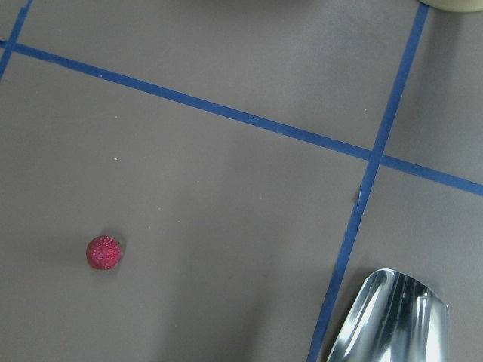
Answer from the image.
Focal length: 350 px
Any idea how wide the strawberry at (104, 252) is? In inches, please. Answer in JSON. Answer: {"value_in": 1.2}
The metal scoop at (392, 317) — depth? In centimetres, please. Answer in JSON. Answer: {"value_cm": 30.3}
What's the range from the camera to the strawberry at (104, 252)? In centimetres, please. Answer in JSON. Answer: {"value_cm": 31.7}
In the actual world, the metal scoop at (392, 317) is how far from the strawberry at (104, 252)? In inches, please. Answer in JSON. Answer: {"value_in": 10.3}
